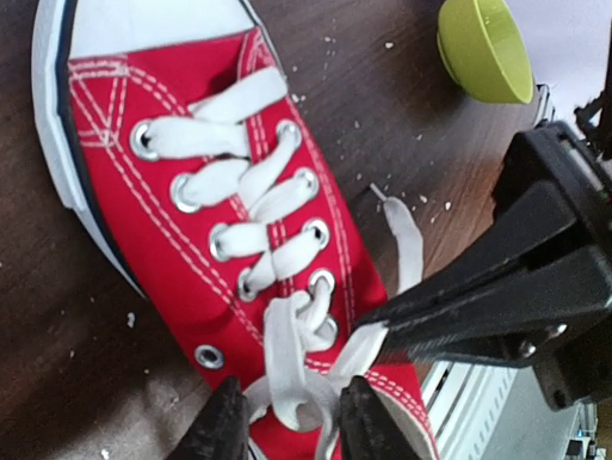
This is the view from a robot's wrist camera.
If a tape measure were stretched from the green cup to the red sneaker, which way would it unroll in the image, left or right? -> Left.
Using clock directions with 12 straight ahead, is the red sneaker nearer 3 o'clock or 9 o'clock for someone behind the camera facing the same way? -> 9 o'clock.
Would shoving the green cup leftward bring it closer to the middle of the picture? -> Yes.
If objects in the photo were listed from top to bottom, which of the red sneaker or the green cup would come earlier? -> The green cup.
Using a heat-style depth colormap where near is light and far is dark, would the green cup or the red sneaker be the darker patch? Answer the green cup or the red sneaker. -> The green cup.
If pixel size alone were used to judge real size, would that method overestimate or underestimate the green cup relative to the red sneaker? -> Underestimate.
